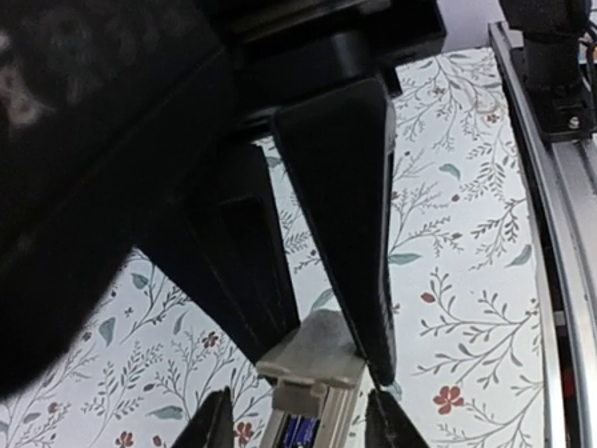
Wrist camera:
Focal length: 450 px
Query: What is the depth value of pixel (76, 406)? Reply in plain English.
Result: Pixel (76, 406) is at a depth of 33.1 cm.
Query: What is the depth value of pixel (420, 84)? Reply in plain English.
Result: Pixel (420, 84) is at a depth of 52.3 cm.
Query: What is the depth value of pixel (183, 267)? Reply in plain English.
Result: Pixel (183, 267) is at a depth of 10.4 cm.
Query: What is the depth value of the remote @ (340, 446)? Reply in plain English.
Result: The remote @ (340, 446) is at a depth of 24.3 cm.
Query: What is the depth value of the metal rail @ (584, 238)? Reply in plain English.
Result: The metal rail @ (584, 238) is at a depth of 29.1 cm.
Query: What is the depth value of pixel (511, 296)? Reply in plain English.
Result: Pixel (511, 296) is at a depth of 28.4 cm.
